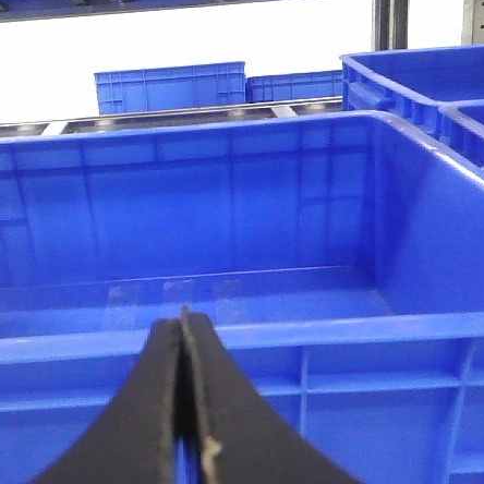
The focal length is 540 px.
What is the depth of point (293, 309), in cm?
49.7
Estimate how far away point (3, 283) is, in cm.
55.9
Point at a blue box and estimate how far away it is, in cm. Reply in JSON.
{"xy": [204, 85], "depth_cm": 156.3}
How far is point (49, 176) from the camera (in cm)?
51.3
